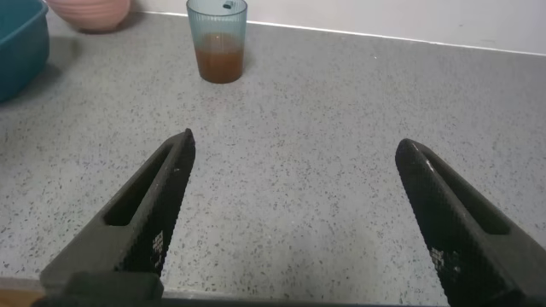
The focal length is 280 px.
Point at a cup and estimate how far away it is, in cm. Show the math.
Location: (217, 38)
Opposite edges: (193, 41), (244, 41)
Size in pixels = 244 − 193 = 51 px
Real size ≈ 7.3 cm
Distance from the camera = focal length × real size ÷ size in pixels = 280 × 7.3 ÷ 51 = 40.1 cm
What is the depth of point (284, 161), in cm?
33.9
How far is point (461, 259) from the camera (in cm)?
7.8
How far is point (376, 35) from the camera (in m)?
0.616
